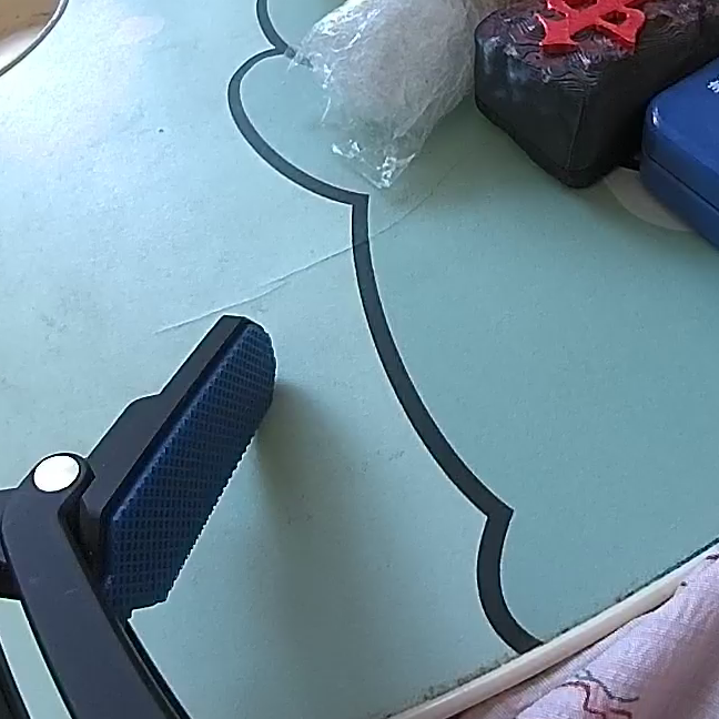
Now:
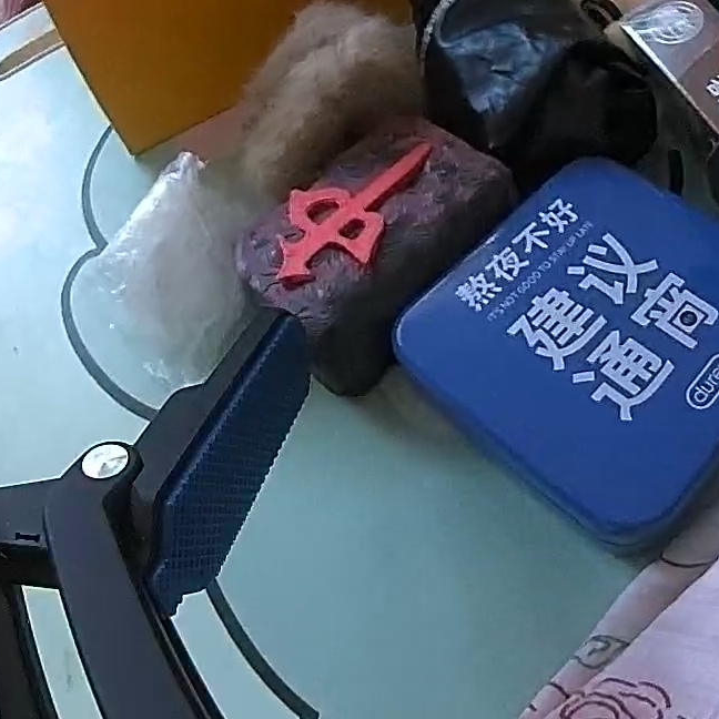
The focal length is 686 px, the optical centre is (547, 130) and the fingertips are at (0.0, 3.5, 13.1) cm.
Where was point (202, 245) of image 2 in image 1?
[445, 21]
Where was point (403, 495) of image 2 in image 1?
[627, 282]
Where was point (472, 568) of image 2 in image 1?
[699, 354]
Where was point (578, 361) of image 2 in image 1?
out of view
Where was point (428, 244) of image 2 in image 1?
[682, 43]
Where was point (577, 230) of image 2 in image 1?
out of view
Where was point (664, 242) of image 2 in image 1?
out of view
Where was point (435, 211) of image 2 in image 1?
[689, 18]
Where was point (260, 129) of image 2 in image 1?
out of view
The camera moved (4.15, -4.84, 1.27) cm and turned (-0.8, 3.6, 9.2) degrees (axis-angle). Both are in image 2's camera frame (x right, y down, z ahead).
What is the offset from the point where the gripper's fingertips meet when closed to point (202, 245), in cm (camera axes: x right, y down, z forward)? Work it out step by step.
Same point in image 1: (445, 21)
Lens distortion: large, but it mostly cancels out here
Corrected for the turn = (445, 21) rotated by (0.8, -3.6, -9.2) degrees = (383, 31)
Disparity in y = 31 - 245 = -214 px
Pixels from centre = 31 - 130 = -99 px
Depth = (focal length · move down - pixels from centre · move ahead) / disparity = (686 · (-4.84) - (-99) · 1.27) / (-214) = (-3320.24 - (-125.73)) / (-214) = -3194.51 / (-214) = 14.9 cm
Right of the camera ≈ -8.3 cm
Down from the camera ≈ 2.8 cm
Offset = (right, down, depth) - fingertips = (-8.3, 2.8, 14.9) - (0.0, 3.5, 13.1) = (-8.3, -0.7, 1.8) cm
Between the fingers? no
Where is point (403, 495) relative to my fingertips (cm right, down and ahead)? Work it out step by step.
Same point in image 1: (627, 282)
Lens distortion: too large to triangulate
Estimated depth ≈ 12.5 cm
Right of the camera ≈ -3.0 cm
Down from the camera ≈ 7.5 cm
Offset = (right, down, depth) - fingertips = (-3.0, 7.5, 12.5) - (0.0, 3.5, 13.1) = (-3.0, 4.0, -0.6) cm
Between the fingers? no
